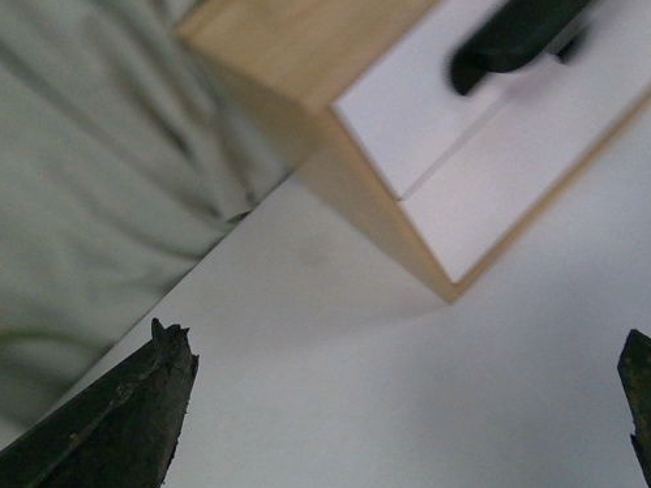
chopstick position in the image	not in frame
sensor-to-point (393, 376) distance	38.2 cm
distance from camera to point (305, 260)	50.5 cm
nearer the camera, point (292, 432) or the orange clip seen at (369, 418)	can't see any orange clip
